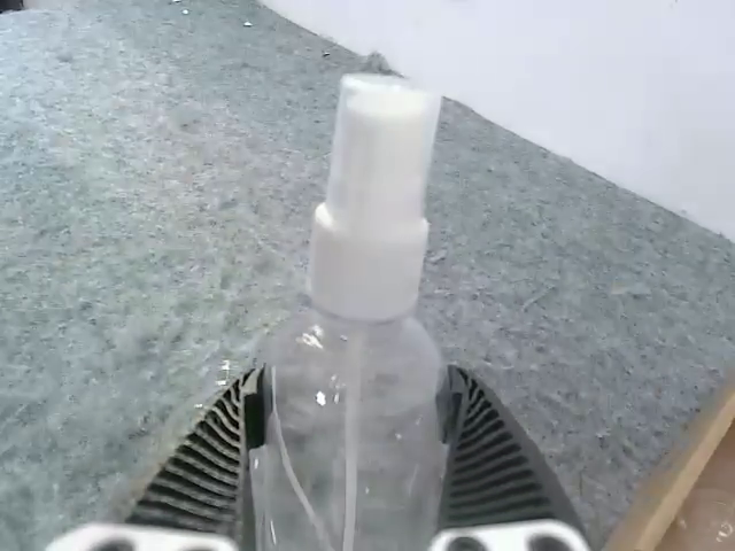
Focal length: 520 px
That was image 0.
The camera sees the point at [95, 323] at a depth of 25.4 cm.
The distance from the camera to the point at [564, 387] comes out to 27.5 cm.
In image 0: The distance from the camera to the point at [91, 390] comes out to 23.2 cm.
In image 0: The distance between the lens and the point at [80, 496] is 20.3 cm.
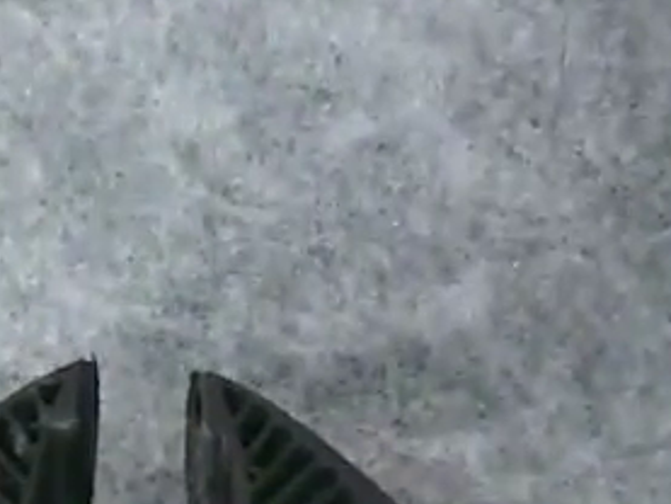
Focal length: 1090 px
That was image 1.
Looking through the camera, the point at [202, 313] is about 14.3 cm away.
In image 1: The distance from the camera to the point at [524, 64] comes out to 15.4 cm.
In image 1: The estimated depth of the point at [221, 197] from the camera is 14.6 cm.
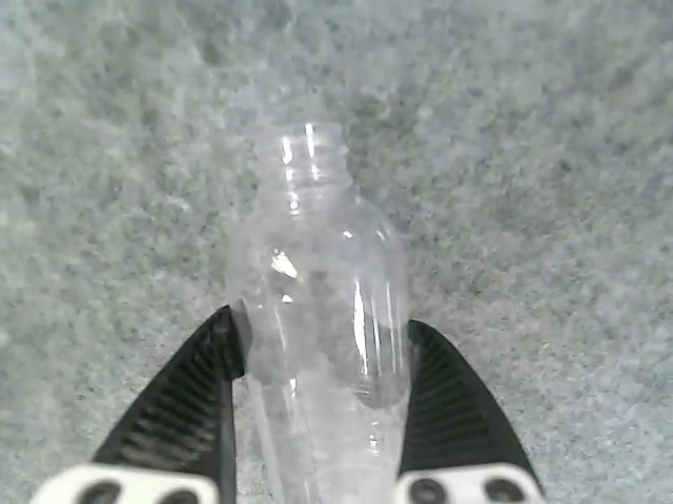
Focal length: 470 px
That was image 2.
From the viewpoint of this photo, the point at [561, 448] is 16.2 cm away.
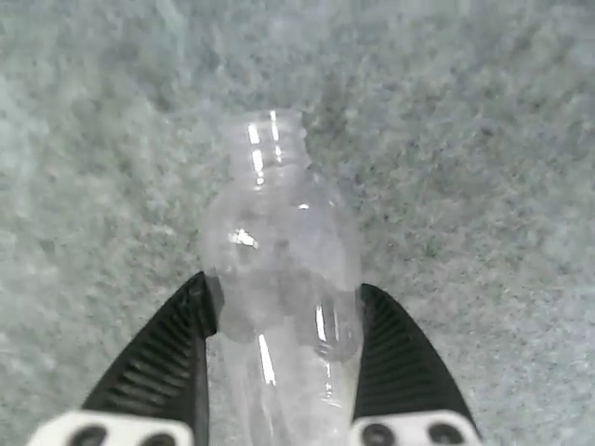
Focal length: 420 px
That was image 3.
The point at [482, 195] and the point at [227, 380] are 10.7 cm apart.
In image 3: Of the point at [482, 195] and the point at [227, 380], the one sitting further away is the point at [227, 380].
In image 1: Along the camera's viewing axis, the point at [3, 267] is 14.0 cm out.
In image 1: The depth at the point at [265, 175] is 14.7 cm.
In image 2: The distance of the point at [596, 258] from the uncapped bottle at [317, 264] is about 7.7 cm.
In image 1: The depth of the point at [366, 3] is 15.0 cm.
